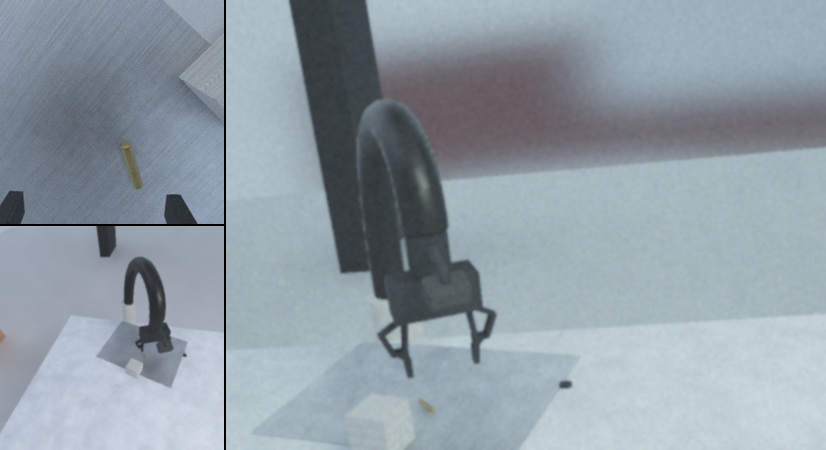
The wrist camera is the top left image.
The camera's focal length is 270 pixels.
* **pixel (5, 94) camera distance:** 19.4 centimetres
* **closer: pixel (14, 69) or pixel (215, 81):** pixel (215, 81)
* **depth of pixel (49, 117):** 20.2 centimetres
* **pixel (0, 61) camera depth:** 18.6 centimetres
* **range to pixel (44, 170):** 21.6 centimetres
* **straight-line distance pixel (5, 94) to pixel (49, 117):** 3.6 centimetres
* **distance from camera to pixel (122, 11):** 18.3 centimetres
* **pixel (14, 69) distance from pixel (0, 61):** 1.1 centimetres
